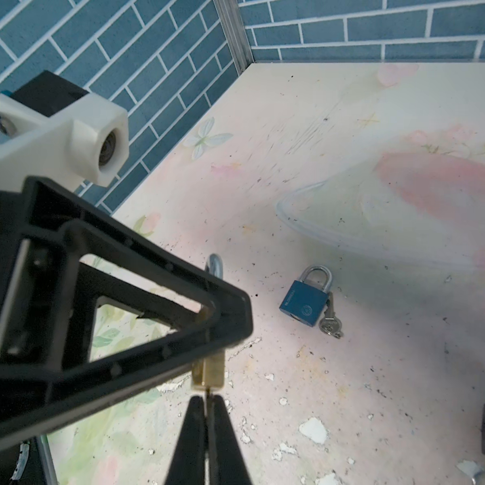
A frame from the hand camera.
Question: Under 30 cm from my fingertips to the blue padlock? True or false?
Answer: True

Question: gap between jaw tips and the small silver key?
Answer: 21.9 cm

